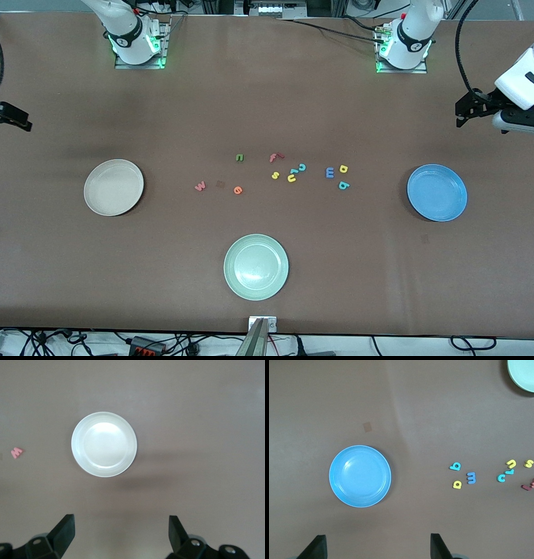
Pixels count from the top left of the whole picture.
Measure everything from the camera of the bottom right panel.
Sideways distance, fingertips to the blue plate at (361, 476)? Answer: left by 86 mm
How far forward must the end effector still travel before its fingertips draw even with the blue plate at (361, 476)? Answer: 412 mm
